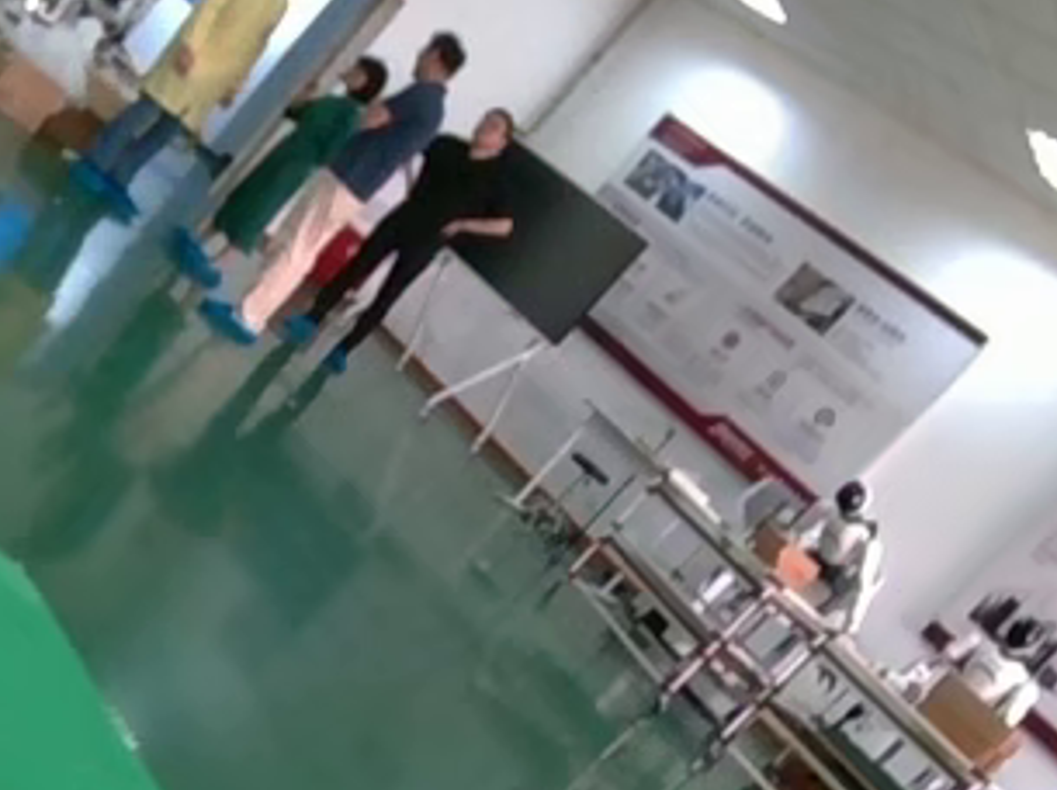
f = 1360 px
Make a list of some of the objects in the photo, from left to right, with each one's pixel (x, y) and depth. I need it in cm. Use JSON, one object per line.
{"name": "green cloth", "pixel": [324, 126], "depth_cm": 558.6}
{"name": "white wall poster", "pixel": [771, 334], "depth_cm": 618.0}
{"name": "open cardboard box", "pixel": [798, 569], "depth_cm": 551.8}
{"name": "open cardboard box", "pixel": [954, 708], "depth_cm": 492.7}

